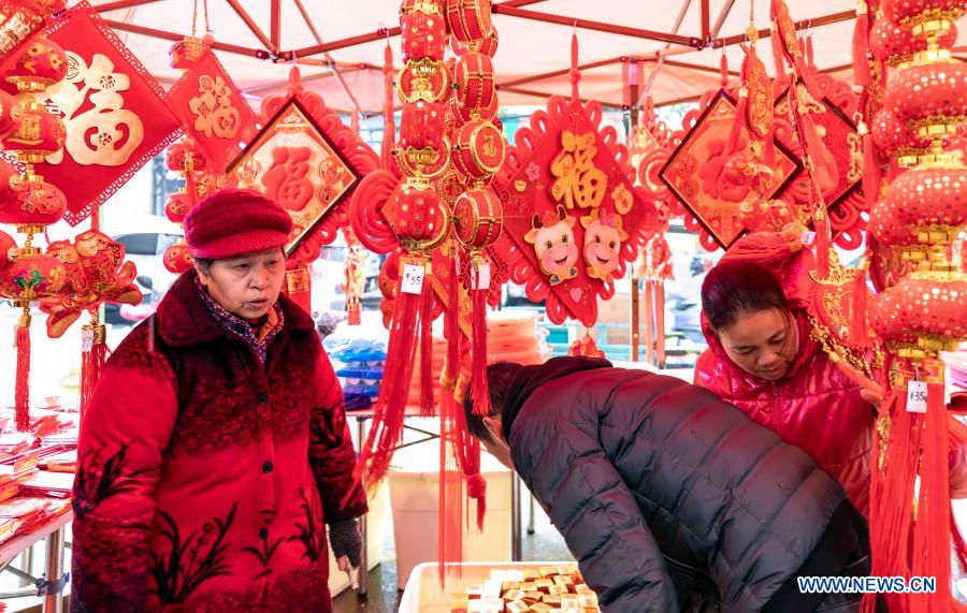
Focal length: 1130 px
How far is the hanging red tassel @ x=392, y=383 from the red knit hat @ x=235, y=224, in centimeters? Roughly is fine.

about 46 cm

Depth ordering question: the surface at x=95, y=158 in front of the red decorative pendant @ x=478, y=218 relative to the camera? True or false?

false

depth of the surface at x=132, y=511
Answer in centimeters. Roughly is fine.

about 217 cm

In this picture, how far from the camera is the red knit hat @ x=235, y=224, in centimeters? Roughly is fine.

about 230 cm

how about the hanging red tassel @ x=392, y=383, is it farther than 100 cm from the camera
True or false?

true

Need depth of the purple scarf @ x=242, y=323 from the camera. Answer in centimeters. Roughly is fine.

about 235 cm

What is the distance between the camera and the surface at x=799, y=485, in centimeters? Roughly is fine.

about 209 cm

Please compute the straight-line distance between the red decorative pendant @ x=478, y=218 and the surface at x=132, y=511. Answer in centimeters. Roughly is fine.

about 91 cm

